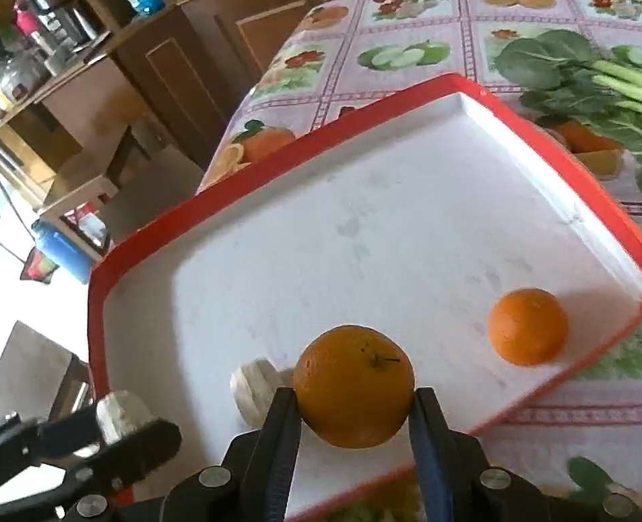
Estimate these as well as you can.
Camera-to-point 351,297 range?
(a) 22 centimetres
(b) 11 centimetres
(a)
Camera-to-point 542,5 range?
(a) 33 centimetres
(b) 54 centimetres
(a)
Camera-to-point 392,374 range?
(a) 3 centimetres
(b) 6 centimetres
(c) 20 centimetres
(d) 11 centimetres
(d)
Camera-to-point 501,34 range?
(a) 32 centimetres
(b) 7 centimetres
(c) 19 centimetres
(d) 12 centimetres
(a)
